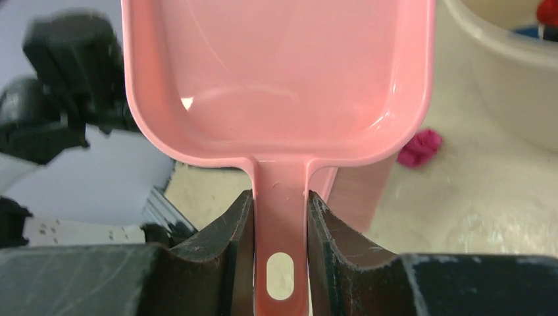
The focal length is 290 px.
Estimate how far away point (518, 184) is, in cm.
34.9
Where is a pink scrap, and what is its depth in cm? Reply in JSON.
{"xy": [419, 151], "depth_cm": 40.2}
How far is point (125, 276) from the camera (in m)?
0.03
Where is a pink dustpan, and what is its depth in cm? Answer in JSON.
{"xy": [278, 85], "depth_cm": 15.0}
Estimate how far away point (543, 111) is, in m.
0.26
